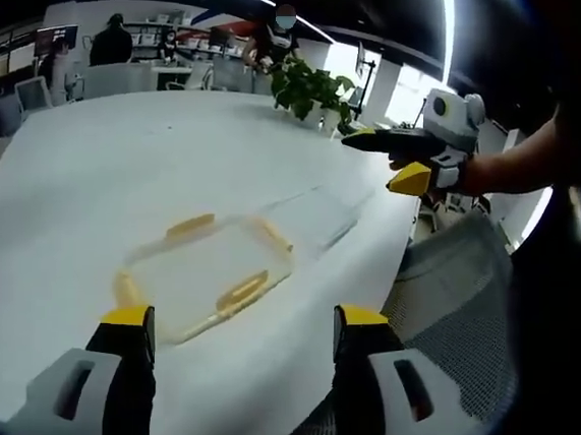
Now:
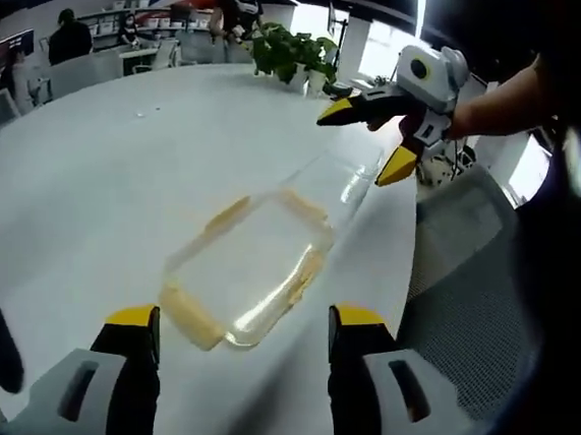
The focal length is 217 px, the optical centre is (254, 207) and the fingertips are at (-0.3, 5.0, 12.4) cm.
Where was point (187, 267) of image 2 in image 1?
[144, 264]
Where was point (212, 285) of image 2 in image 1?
[158, 282]
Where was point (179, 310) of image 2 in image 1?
[125, 294]
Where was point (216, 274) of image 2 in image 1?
[165, 275]
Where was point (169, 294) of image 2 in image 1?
[120, 279]
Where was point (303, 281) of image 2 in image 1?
[240, 299]
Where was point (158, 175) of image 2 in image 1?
[152, 184]
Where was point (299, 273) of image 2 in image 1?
[242, 293]
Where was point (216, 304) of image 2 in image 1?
[157, 297]
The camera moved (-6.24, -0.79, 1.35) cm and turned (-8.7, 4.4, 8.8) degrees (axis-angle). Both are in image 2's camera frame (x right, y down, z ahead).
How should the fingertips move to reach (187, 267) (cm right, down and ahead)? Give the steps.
Same point in image 1: (144, 264)
Lens distortion: too large to triangulate
Estimated depth ≈ 18.8 cm
Right of the camera ≈ -6.2 cm
Down from the camera ≈ 5.6 cm
From the fingertips = (right, down, depth) - fingertips = (-6.2, 5.6, 18.8) - (-0.3, 5.0, 12.4) = (-5.9, 0.6, 6.4) cm
Would the fingertips close on that exact spot? no
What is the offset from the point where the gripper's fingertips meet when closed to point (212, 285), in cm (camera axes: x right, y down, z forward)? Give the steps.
Same point in image 1: (158, 282)
Lens distortion: too large to triangulate
Estimated depth ≈ 18.0 cm
Right of the camera ≈ -3.8 cm
Down from the camera ≈ 6.8 cm
From the fingertips = (right, down, depth) - fingertips = (-3.8, 6.8, 18.0) - (-0.3, 5.0, 12.4) = (-3.5, 1.8, 5.6) cm
Would the fingertips close on that exact spot? no
